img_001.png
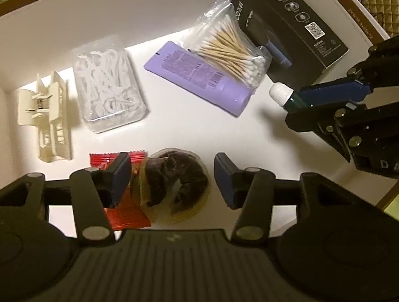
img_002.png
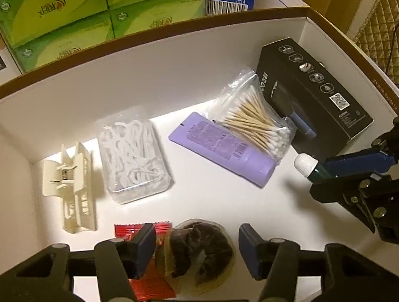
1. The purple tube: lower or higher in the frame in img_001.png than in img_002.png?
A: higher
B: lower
A
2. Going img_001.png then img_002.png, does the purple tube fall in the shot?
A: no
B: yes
B
